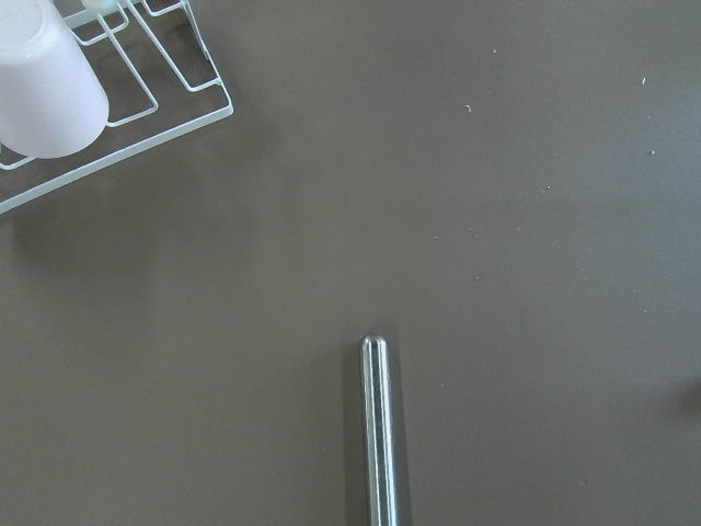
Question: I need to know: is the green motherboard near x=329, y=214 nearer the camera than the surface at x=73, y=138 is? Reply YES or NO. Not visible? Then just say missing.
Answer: missing

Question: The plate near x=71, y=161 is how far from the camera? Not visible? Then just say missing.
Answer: missing

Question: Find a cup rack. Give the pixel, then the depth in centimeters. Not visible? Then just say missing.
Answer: x=154, y=106, 43.2cm

